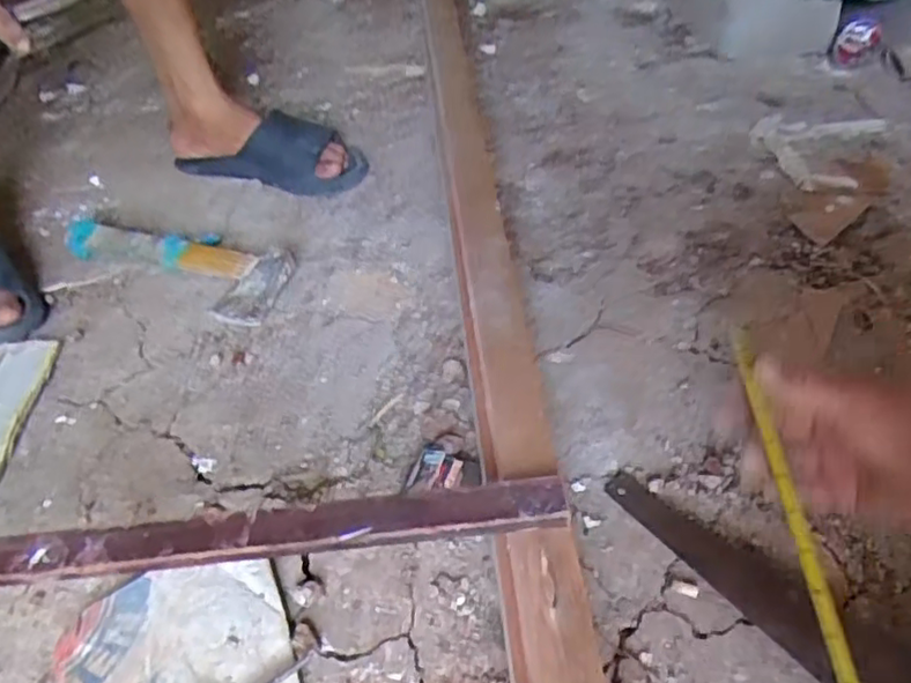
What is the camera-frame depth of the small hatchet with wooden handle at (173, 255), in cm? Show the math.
Edges: (64, 240), (291, 278)
Actual size across the line of sight ≈ 28.5 cm
Size in pixels = √((291 − 64)² + (278 − 240)²) = 230 px
Focal length ≈ 760 px
Distance from the camera = focal length × actual size / size in pixels = 760 × 28.5 / 230 = 94.2 cm
